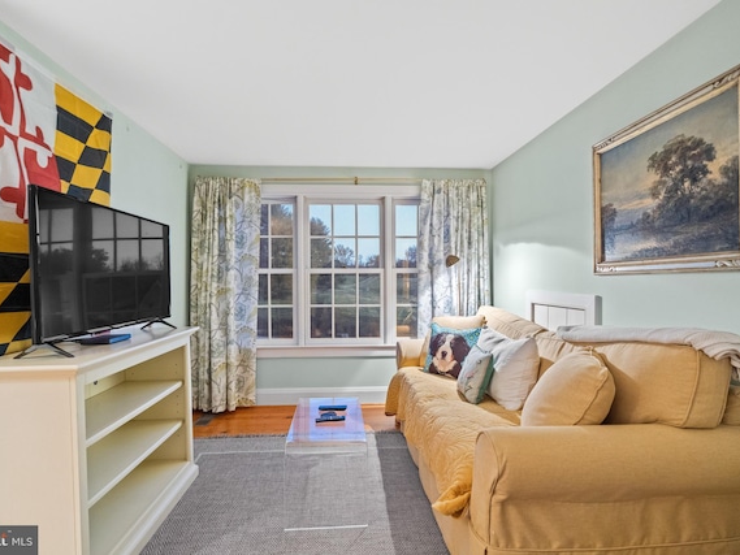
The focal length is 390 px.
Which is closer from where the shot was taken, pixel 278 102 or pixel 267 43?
pixel 267 43

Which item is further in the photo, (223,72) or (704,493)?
(223,72)

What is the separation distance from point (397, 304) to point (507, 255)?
3.93 ft

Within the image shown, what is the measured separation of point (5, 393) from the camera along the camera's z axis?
1.46 meters

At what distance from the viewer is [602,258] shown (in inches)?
92.9

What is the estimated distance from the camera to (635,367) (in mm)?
1631

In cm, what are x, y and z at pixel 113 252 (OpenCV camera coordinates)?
(-135, -13, 201)

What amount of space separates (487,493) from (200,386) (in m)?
3.11

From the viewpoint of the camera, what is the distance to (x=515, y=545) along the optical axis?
1360 millimetres

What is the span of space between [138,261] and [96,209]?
1.37ft

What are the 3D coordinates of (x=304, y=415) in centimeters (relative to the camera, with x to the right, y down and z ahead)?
(-43, 91, 254)

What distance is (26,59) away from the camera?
1.82 metres

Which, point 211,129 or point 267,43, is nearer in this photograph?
point 267,43

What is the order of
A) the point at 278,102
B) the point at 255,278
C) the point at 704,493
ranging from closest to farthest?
the point at 704,493
the point at 278,102
the point at 255,278

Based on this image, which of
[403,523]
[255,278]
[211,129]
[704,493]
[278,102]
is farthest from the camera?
[255,278]

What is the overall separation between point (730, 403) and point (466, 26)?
1.91 metres

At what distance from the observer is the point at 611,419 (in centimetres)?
168

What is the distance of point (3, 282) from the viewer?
1.67 meters

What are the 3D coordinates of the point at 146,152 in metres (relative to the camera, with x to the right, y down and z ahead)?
(-1.74, -0.97, 2.96)

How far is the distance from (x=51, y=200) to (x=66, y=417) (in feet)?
2.93

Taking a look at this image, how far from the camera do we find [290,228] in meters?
4.00

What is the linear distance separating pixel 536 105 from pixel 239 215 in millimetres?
2730

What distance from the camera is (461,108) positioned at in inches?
102
